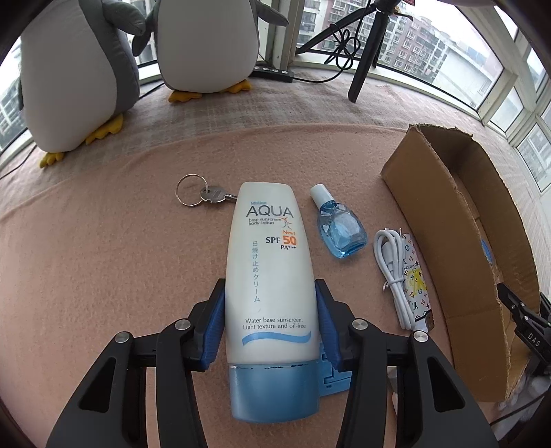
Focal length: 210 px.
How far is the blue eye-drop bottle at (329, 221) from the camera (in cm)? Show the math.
True size: about 2.6 cm
Opposite edges: (318, 229), (350, 209)
Apparent size = sqrt((350 - 318)^2 + (229 - 209)^2) = 38 px
Distance from the camera = focal length * true size / apparent size = 210 * 2.6 / 38 = 14.4 cm
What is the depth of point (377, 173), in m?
0.180
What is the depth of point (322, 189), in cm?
14.8
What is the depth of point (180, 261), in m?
0.127
